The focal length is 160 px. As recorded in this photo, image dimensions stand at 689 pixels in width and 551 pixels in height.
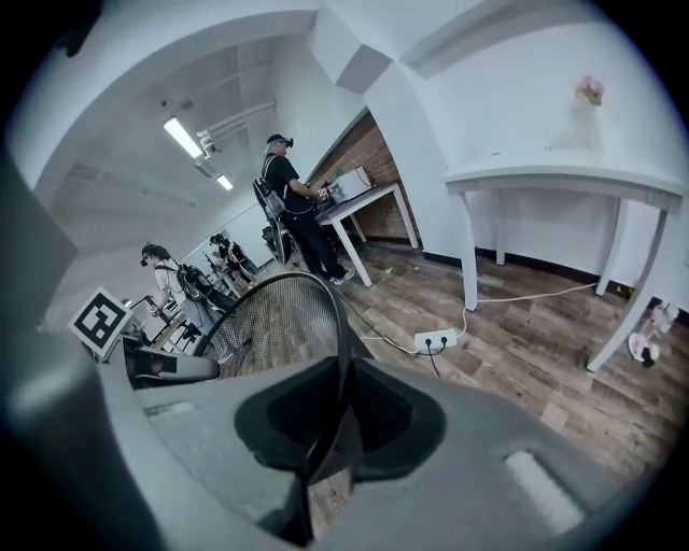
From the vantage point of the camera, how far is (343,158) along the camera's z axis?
1.867 m

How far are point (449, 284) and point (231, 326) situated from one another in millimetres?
1309

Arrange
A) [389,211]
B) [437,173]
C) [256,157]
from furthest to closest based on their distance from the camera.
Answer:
1. [256,157]
2. [389,211]
3. [437,173]

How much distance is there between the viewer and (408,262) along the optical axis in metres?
1.620

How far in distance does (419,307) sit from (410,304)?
0.076m

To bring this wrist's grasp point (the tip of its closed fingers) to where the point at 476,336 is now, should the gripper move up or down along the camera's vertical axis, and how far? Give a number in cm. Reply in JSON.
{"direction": "down", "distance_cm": 26.6}

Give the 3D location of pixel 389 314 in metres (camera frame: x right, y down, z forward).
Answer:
(0.323, 0.279, 1.179)

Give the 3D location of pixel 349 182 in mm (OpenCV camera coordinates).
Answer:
(32, -995, 1543)

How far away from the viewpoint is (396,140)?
943 millimetres

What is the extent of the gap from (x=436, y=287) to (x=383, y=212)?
1228 mm

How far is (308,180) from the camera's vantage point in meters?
2.952

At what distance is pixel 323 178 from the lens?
265.2cm

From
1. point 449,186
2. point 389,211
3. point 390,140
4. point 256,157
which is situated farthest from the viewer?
point 256,157

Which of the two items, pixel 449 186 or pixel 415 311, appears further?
pixel 415 311

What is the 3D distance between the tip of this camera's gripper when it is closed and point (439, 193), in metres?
1.260

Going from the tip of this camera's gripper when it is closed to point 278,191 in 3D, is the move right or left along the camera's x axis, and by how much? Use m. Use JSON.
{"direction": "left", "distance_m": 0.637}

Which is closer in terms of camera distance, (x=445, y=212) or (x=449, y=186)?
(x=449, y=186)

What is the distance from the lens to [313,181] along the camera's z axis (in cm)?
306.4

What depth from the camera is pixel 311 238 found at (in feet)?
5.364

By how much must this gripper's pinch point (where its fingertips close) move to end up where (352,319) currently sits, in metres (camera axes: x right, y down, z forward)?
(0.060, 0.294, 1.226)

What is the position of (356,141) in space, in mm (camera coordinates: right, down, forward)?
(119, -1521, 1491)

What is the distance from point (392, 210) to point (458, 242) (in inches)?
36.83

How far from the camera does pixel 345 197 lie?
166.8 centimetres

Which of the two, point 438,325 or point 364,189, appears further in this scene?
point 364,189

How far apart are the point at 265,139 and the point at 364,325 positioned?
4.805 metres

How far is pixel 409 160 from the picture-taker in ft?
3.226

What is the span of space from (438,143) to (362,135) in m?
1.017
